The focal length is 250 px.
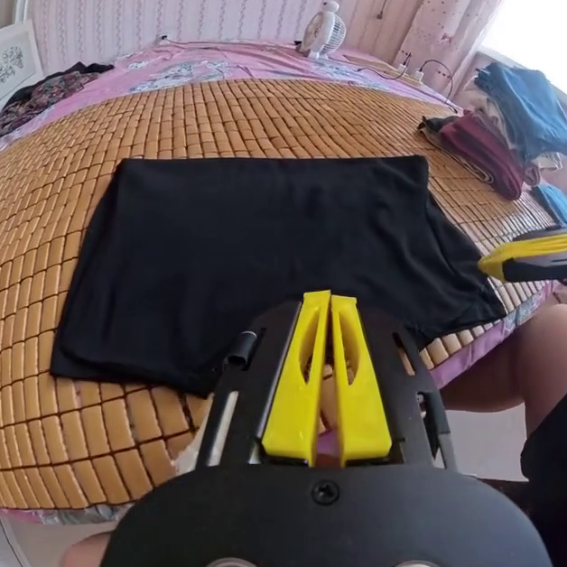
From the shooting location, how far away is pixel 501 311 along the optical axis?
276 millimetres

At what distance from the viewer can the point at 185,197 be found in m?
0.335

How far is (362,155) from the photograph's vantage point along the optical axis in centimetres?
46.2

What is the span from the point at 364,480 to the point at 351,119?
722 millimetres

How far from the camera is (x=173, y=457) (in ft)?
0.582

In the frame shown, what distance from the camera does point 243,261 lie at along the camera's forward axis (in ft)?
0.931

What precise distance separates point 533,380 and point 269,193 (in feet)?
1.706

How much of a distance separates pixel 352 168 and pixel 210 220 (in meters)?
0.263

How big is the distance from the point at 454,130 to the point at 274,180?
527mm

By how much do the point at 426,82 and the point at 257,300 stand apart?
2.227 meters

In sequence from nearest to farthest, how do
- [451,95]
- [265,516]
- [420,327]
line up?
[265,516] → [420,327] → [451,95]

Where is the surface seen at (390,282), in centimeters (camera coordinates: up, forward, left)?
(0.2, 28.4, -12.6)

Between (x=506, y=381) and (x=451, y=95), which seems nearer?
(x=506, y=381)

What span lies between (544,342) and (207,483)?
0.503m

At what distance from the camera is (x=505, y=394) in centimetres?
33.4

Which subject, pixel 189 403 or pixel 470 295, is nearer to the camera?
pixel 189 403

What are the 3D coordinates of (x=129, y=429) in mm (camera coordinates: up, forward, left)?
(-124, 184, 143)

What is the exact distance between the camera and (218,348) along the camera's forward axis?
230 mm

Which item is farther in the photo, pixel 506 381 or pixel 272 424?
pixel 506 381

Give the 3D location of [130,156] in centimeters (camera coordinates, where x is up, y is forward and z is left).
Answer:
(23.0, 40.1, 29.2)

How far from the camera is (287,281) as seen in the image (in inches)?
10.81

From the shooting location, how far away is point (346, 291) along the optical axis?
0.890 feet

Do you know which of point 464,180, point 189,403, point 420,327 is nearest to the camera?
point 189,403
